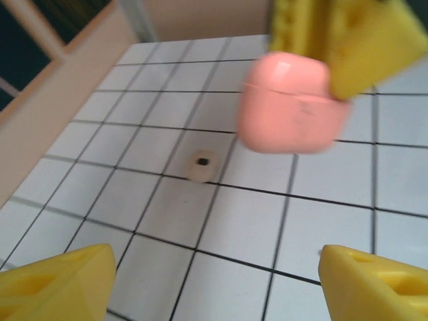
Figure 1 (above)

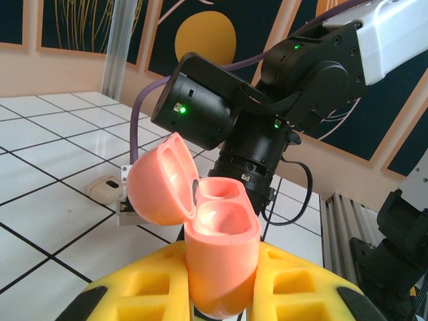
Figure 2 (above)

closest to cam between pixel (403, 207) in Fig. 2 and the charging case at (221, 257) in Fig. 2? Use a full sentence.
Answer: Looking at pixel (403, 207) in Fig. 2 and the charging case at (221, 257) in Fig. 2, the camera sits closer to the charging case at (221, 257) in Fig. 2.
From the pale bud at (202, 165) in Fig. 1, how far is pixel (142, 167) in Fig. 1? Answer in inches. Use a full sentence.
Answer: The 3D distance between the pale bud at (202, 165) in Fig. 1 and pixel (142, 167) in Fig. 1 comes to 4.9 inches.
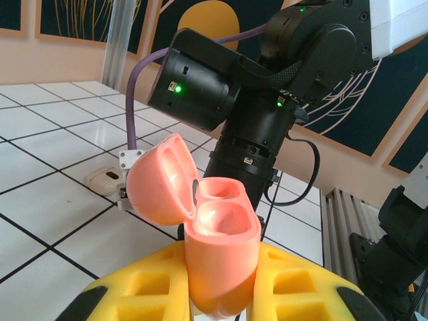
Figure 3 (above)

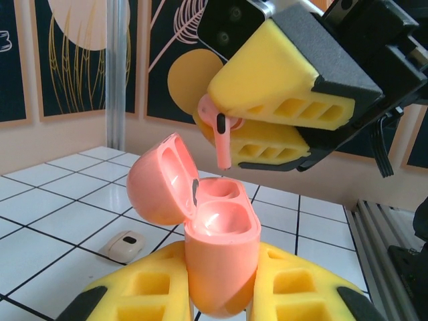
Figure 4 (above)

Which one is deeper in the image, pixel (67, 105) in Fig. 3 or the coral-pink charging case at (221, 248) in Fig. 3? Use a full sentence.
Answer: Measured from the camera, the farther of the coral-pink charging case at (221, 248) in Fig. 3 and pixel (67, 105) in Fig. 3 is pixel (67, 105) in Fig. 3.
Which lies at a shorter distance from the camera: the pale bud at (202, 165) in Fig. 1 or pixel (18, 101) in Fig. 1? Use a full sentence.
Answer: Depth-wise, of the pale bud at (202, 165) in Fig. 1 and pixel (18, 101) in Fig. 1, the nearer is the pale bud at (202, 165) in Fig. 1.
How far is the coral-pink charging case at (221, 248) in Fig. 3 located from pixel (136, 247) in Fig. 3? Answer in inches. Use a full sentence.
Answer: As the crow flies, the coral-pink charging case at (221, 248) in Fig. 3 to pixel (136, 247) in Fig. 3 is 10.6 inches.
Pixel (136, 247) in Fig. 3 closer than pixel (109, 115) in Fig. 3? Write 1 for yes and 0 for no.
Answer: 1
